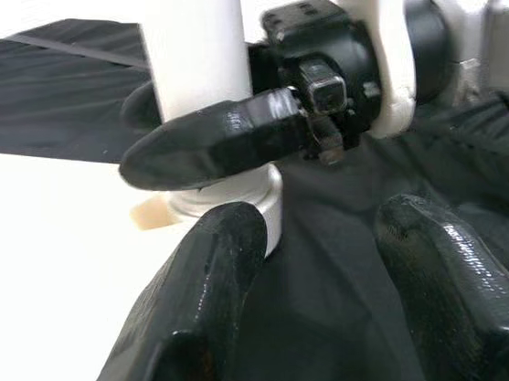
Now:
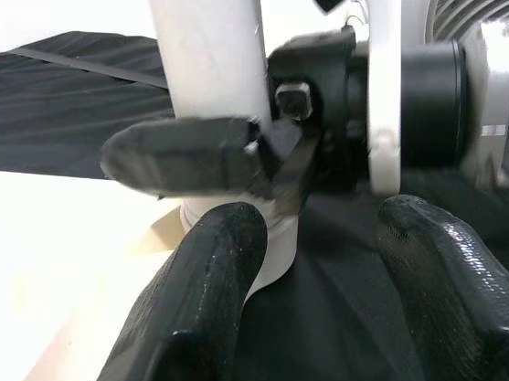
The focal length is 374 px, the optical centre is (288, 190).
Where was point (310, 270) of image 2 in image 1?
[295, 229]
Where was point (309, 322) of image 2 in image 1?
[293, 272]
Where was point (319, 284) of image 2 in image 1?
[303, 241]
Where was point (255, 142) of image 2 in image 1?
moved
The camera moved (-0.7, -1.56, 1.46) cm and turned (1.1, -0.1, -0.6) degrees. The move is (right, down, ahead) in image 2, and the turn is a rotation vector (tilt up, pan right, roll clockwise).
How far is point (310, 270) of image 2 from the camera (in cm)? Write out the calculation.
In image 1: (295, 229)
Lens distortion: small
Without the rotation = (295, 229) rotated by (-1.1, 0.1, 0.6) degrees = (295, 236)
Shift in y = 236 - 270 = -34 px
Pixels from centre = 236 - 190 = 46 px
Depth = (focal length * move down - pixels from centre * move ahead) / shift = (374 * (-1.56) - 46 * 1.46) / (-34) = (-583.44 - 67.16) / (-34) = -650.6 / (-34) = 19.1 cm
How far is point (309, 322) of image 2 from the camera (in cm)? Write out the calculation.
In image 1: (293, 272)
Lens distortion: small
Without the rotation = (293, 272) rotated by (-1.1, 0.1, 0.6) degrees = (293, 280)
Shift in y = 280 - 322 = -42 px
Pixels from centre = 280 - 190 = 90 px
Depth = (focal length * move down - pixels from centre * move ahead) / shift = (374 * (-1.56) - 90 * 1.46) / (-42) = (-583.44 - 131.4) / (-42) = -714.84 / (-42) = 17.0 cm
